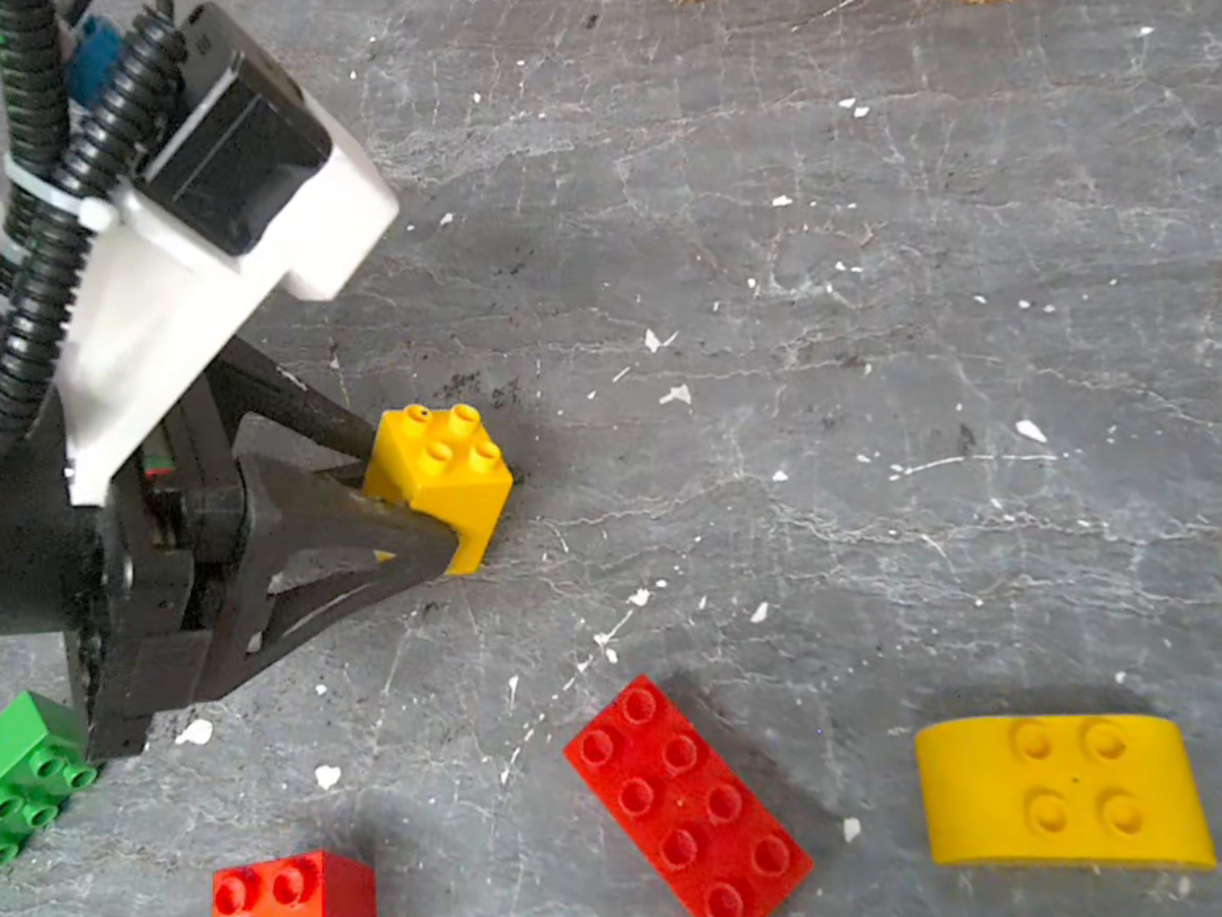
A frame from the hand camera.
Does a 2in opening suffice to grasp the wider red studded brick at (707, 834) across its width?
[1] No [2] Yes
2

